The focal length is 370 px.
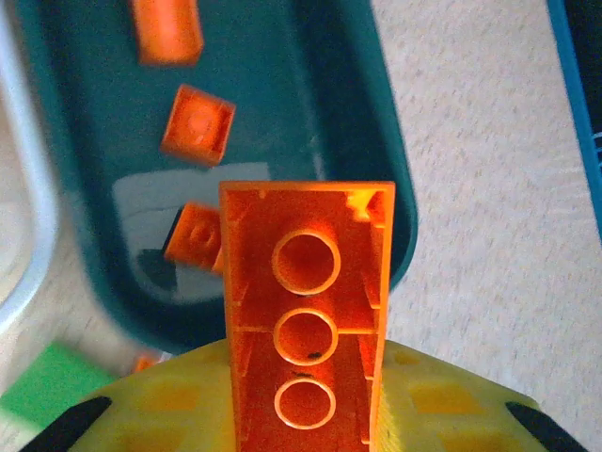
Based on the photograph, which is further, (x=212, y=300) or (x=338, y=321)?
(x=212, y=300)

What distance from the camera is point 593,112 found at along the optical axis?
45.8 cm

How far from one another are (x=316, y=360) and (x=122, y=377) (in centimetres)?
15.4

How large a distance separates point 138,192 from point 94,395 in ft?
0.49

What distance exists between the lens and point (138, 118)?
0.20 metres

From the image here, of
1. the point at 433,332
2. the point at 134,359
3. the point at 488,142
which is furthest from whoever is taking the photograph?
the point at 488,142

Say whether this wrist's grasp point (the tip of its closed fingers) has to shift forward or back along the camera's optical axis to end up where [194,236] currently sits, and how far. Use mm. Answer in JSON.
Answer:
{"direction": "forward", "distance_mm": 100}

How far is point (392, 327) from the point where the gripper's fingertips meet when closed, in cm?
19.7

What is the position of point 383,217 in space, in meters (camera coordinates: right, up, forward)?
(0.015, 0.001, 0.069)

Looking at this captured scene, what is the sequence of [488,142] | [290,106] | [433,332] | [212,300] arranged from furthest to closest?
[488,142]
[433,332]
[290,106]
[212,300]

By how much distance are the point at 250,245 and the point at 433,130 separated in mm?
280

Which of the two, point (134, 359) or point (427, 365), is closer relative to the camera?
point (427, 365)

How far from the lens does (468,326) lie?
1.024ft

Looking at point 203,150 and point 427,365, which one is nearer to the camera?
point 427,365

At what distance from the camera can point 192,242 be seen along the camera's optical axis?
0.633 feet

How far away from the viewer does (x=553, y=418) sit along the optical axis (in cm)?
35.7

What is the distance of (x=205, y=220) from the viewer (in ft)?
0.65

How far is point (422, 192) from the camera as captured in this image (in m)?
0.30

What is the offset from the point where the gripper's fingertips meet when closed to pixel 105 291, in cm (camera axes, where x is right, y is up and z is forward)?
(-7.1, 1.1, 3.6)

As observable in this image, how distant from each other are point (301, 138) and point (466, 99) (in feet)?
0.62

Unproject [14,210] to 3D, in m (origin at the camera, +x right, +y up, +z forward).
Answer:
(-0.132, 0.007, 0.167)

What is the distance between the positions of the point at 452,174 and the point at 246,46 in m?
0.20

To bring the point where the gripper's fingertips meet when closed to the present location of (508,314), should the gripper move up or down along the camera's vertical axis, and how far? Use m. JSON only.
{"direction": "down", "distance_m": 0.049}

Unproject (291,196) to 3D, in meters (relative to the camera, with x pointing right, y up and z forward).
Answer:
(-0.002, 0.006, 0.076)

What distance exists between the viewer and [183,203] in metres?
0.21

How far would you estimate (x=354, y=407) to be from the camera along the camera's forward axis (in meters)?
0.08

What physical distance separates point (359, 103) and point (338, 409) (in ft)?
0.59
